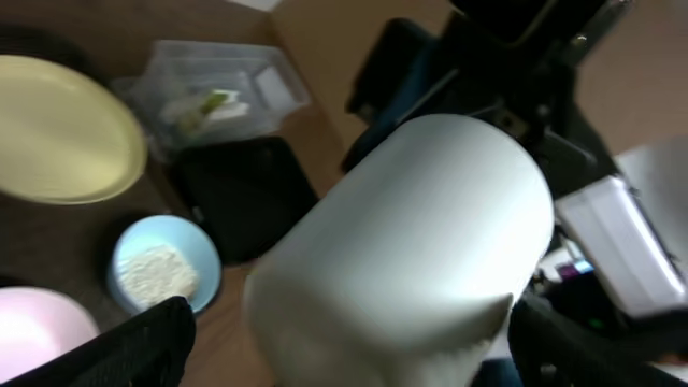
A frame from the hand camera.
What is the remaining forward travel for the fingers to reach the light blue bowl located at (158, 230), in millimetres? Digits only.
285
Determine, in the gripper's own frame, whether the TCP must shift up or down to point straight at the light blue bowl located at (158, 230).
down
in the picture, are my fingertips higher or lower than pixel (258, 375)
higher
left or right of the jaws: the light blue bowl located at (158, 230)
left
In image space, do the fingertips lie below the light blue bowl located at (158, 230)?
yes
